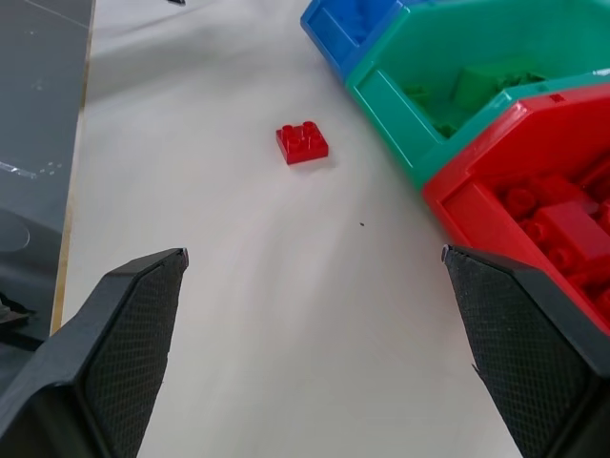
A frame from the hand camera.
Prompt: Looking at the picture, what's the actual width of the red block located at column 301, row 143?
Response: Approximately 32 millimeters.

